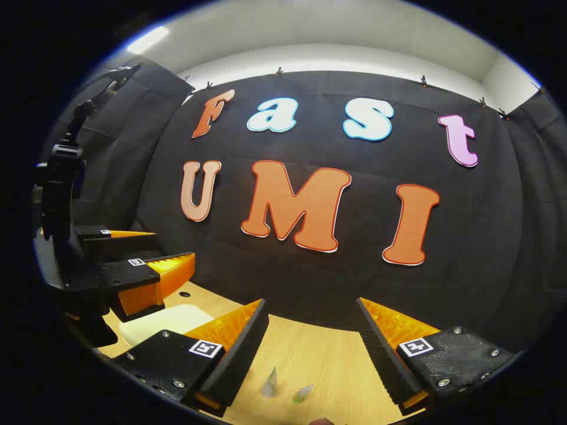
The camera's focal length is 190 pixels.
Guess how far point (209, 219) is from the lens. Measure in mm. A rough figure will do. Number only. 765
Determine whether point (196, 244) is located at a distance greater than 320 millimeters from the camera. Yes.
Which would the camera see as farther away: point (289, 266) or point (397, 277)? point (289, 266)
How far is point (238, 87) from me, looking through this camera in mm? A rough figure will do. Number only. 787
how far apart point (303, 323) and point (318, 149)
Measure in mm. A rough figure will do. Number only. 749
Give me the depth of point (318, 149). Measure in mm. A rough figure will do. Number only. 616
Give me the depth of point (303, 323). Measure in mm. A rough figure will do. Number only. 636
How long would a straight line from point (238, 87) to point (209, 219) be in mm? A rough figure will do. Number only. 784
